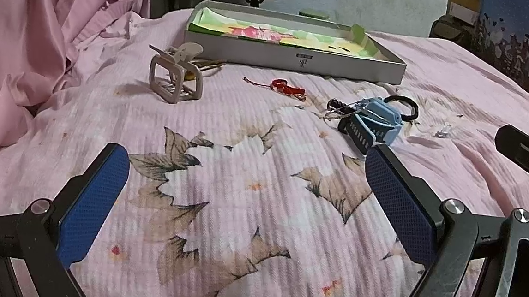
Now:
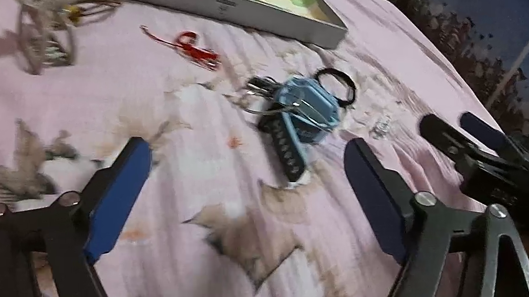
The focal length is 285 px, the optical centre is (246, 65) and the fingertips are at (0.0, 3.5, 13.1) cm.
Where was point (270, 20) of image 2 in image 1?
[342, 67]
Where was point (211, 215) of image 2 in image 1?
[310, 173]
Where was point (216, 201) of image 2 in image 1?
[313, 165]
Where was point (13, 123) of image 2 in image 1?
[161, 128]
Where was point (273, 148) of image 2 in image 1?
[351, 141]
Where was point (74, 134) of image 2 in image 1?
[208, 134]
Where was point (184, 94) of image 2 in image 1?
[283, 110]
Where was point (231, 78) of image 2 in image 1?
[316, 105]
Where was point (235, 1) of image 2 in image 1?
[311, 54]
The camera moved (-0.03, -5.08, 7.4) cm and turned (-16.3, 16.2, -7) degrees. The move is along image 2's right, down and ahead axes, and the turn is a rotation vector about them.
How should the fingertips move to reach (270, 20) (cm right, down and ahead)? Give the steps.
In image 1: (342, 67)
Lens distortion: small
Without the rotation = (342, 67) rotated by (16.3, -16.2, 7) degrees = (263, -8)
Parallax in y = -8 − 20 = -28 px
Pixels from centre = -8 − 65 = -73 px
Depth = (focal length × move down − pixels from centre × move ahead) / parallax = (285 × (-5.08) − (-73) × 7.4) / (-28) = (-1447.8 − (-540.2)) / (-28) = -907.6 / (-28) = 32.4 cm
Right of the camera = (x − centre x) × depth / focal length = (270 − 246) × 32.4 / 285 = 2.7 cm
Down from the camera = (y − centre y) × depth / focal length = (20 − 65) × 32.4 / 285 = -5.1 cm
Offset = (right, down, depth) − fingertips = (2.7, -5.1, 32.4) − (0.0, 3.5, 13.1) = (2.7, -8.6, 19.3) cm
Between the fingers? no
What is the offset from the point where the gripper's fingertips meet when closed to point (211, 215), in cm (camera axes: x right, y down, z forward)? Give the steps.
In image 1: (310, 173)
Lens distortion: large, but it has little effect on this depth
Without the rotation = (310, 173) rotated by (16.3, -16.2, 7) degrees = (219, 87)
Parallax in y = 87 − 215 = -128 px
Pixels from centre = 87 − 65 = 22 px
Depth = (focal length × move down − pixels from centre × move ahead) / parallax = (285 × (-5.08) − 22 × 7.4) / (-128) = (-1447.8 − 162.8) / (-128) = -1610.6 / (-128) = 12.6 cm
Right of the camera ≈ -1.7 cm
Down from the camera ≈ 7.4 cm
Offset = (right, down, depth) − fingertips = (-1.7, 7.4, 12.6) − (0.0, 3.5, 13.1) = (-1.7, 3.9, -0.5) cm
Between the fingers? no
